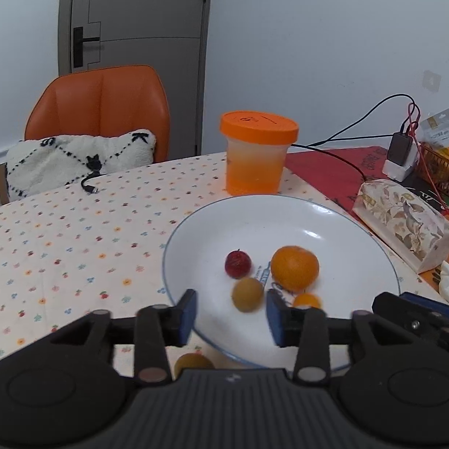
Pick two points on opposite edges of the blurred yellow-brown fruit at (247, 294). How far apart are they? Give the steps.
Physical span: about 2.8 cm
Endpoints: (247, 277), (247, 312)
Apparent span = 312 - 277 = 35 px
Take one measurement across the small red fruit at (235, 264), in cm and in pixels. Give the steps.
Physical span: about 2.4 cm
Endpoints: (224, 264), (252, 264)
Apparent span = 252 - 224 = 28 px
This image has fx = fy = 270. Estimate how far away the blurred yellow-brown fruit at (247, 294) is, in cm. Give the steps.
Depth = focal length * physical span / apparent span = 270 * 2.8 / 35 = 21.6 cm
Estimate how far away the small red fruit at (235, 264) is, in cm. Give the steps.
Depth = focal length * physical span / apparent span = 270 * 2.4 / 28 = 23.1 cm
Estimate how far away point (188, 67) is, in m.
1.402
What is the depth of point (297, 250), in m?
0.221
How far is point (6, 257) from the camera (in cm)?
23.0
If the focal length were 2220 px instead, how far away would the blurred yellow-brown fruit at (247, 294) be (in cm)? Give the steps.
Depth = focal length * physical span / apparent span = 2220 * 2.8 / 35 = 177.6 cm
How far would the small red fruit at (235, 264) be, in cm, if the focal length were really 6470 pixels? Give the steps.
Depth = focal length * physical span / apparent span = 6470 * 2.4 / 28 = 554.6 cm
